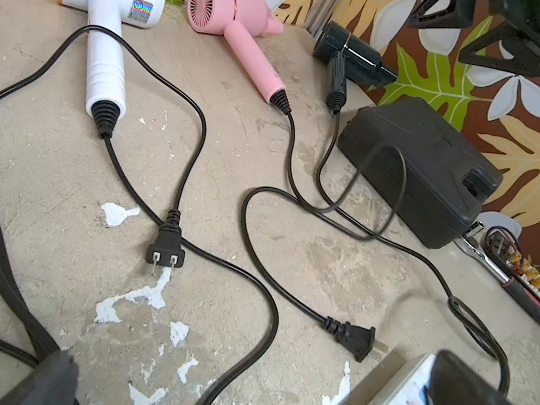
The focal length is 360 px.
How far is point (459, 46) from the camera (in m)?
0.642
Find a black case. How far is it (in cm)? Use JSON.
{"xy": [451, 178], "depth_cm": 47.0}
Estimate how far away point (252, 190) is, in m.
0.373
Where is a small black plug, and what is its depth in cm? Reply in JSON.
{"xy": [166, 254], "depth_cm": 26.4}
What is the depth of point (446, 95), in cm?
67.2
